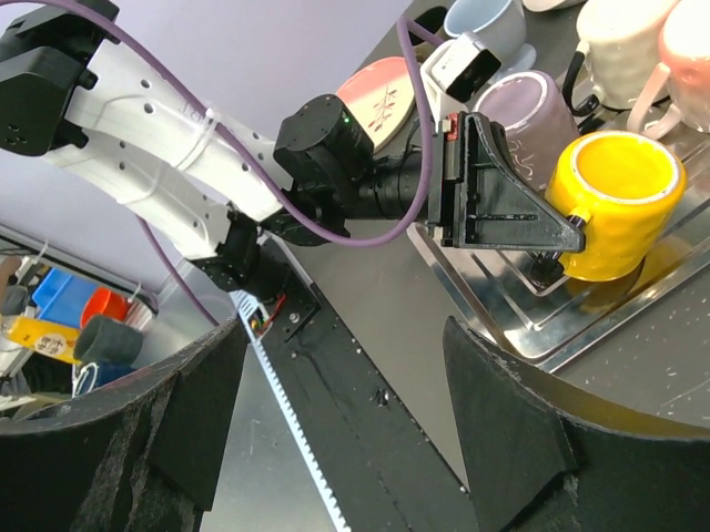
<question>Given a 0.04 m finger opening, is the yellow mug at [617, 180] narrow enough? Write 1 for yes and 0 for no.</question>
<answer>0</answer>
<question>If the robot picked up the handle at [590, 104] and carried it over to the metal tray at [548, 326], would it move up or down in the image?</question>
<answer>down</answer>
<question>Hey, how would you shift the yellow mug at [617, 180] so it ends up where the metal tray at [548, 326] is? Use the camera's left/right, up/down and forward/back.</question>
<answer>left by 0.020 m, down by 0.115 m, forward by 0.069 m</answer>
